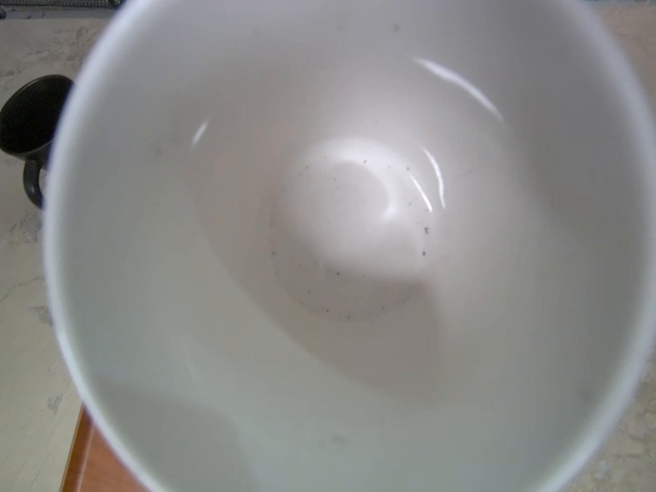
Is pixel (13, 76) at a shallower depth than pixel (9, 363)? True or false?
False.
How far apart, point to point, are pixel (9, 363) and pixel (42, 321)? Tell me briefly.
The direct distance between pixel (9, 363) and pixel (42, 321) works out to 1.9 inches.
How far is pixel (33, 106) located from pixel (68, 451)? Tell me briefly.
As the crow flies, pixel (33, 106) to pixel (68, 451) is 13.1 inches.
Please report the distance between the lens and pixel (33, 106). Tell me briefly.
Pixel (33, 106) lies at roughly 12.4 inches from the camera.
From the camera's point of view, how much farther is pixel (2, 241) than pixel (68, 451)? Tell me briefly.
Behind pixel (68, 451), at a greater camera distance, sits pixel (2, 241), by 3.5 inches.
Report the depth value at pixel (13, 410). Tell me briefly.
The estimated depth of pixel (13, 410) from the camera is 12.7 inches.
Looking at this photo, what's the depth of pixel (42, 321)? Tell me briefly.
The camera sees pixel (42, 321) at a depth of 13.7 inches.
Judging from the image, how far is pixel (2, 241) from pixel (13, 410)? Tell me briefly.
As the crow flies, pixel (2, 241) to pixel (13, 410) is 7.9 inches.
